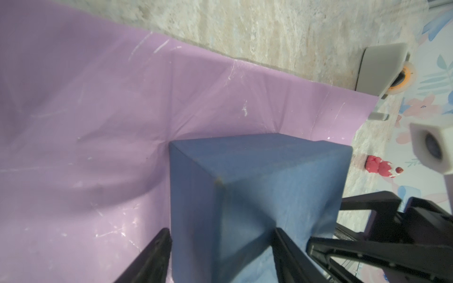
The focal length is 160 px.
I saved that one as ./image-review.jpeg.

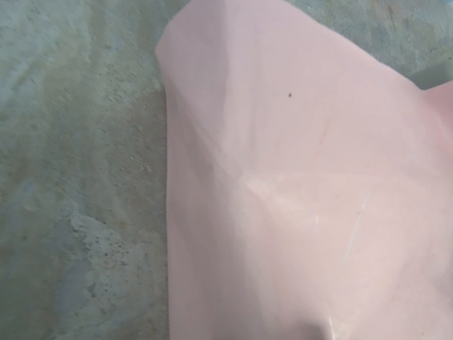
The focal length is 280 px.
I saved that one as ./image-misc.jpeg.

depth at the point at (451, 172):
0.126m
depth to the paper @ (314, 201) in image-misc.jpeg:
0.086m
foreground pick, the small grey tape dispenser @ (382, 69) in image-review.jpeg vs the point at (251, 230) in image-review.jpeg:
the point at (251, 230) in image-review.jpeg
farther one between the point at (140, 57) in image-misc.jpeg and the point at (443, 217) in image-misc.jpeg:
the point at (140, 57) in image-misc.jpeg
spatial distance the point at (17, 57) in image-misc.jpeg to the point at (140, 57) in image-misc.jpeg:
0.050m
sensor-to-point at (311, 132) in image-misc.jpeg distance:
0.091m
